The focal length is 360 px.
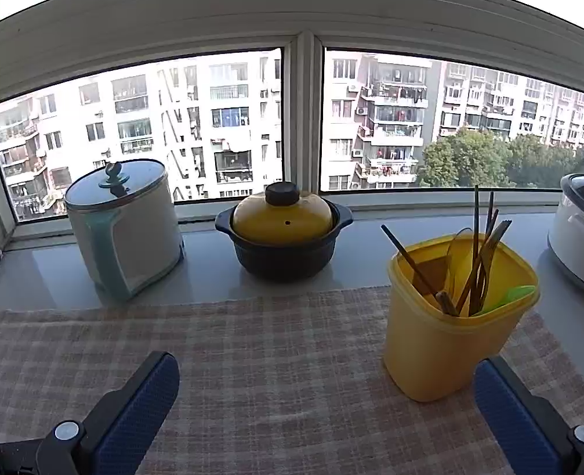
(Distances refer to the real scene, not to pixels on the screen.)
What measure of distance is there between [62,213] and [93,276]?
27.6 centimetres

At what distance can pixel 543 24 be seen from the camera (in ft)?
1.678

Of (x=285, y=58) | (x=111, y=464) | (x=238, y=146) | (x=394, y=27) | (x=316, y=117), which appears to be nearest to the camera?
(x=111, y=464)

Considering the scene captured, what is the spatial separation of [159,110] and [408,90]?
1.511 ft

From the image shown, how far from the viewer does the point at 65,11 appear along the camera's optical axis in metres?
0.413

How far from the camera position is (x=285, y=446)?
1.000 ft

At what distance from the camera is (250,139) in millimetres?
639

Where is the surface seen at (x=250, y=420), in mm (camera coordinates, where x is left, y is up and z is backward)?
(45, -185, -331)

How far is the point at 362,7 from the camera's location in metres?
0.466

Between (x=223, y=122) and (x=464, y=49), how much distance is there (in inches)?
17.92

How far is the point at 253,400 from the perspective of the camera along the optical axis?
0.351 m

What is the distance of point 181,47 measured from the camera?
50.2 centimetres

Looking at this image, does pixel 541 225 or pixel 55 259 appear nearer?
pixel 55 259

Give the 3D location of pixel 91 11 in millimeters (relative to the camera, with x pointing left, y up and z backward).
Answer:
(331, 364, -423)

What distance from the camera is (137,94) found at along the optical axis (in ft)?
1.858

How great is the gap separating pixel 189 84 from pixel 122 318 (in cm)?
39.9

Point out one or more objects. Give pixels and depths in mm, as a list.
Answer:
- yellow bin (457, 324): 253 mm
- utensils (478, 259): 342 mm

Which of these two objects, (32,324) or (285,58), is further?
(285,58)
